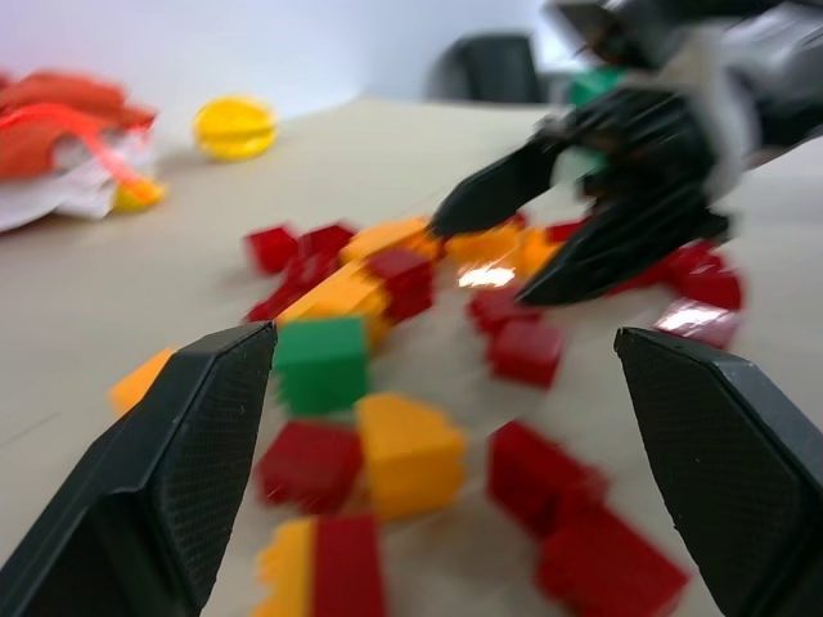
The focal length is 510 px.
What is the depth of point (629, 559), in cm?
14.7
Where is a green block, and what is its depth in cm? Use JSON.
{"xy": [322, 354], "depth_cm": 21.4}
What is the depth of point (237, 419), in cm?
7.9
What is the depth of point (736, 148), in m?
0.190
